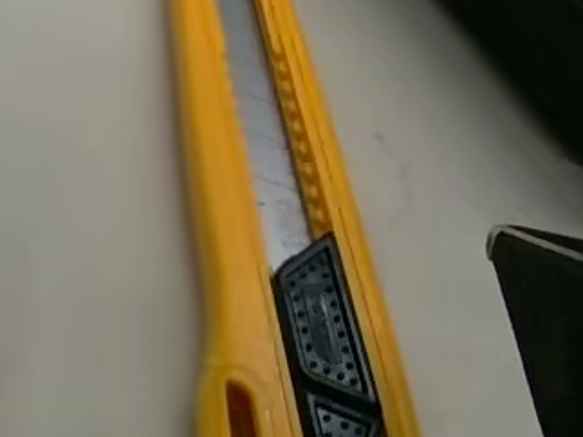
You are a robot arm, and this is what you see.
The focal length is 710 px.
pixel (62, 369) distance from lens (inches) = 4.2
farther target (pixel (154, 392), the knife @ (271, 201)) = knife @ (271, 201)
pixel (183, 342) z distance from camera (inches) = 4.5
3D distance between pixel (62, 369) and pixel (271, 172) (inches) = 2.1
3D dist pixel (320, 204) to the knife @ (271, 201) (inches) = 0.4
